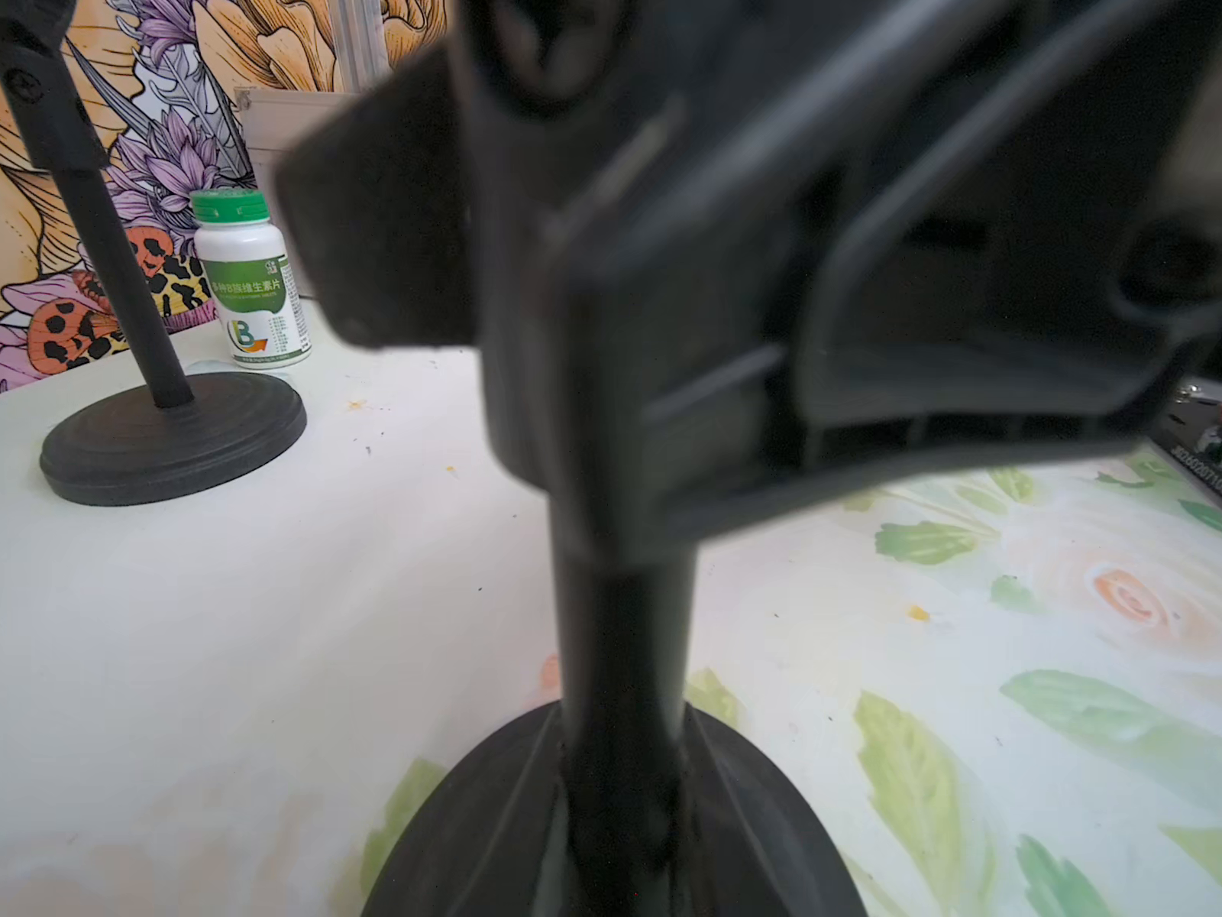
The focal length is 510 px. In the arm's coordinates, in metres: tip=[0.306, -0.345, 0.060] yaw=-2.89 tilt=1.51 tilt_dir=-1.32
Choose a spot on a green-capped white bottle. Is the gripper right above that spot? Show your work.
Green-capped white bottle: pixel (245, 287)
Spot straight below the gripper: (612, 898)
Error right in the picture: about -0.258 m
Error up in the picture: about 0.295 m
Picture right, in the arm's axes = (cos(yaw), sin(yaw)) = (cos(-2.89), sin(-2.89)) = (-0.969, -0.249)
Picture up, in the arm's axes = (-sin(yaw), cos(yaw)) = (0.249, -0.969)
Move = error right * picture right + error up * picture up = -0.258 * (-0.969, -0.249) + 0.295 * (0.249, -0.969) = (0.323, -0.222) m
Goal = tip + move = (0.306, -0.345) + (0.323, -0.222) = (0.629, -0.567) m
Distance to move = sqrt(0.323^2 + (-0.222)^2) = 0.392 m
Lined up (within 0.02 m)? 0.392 >= 0.02, so no
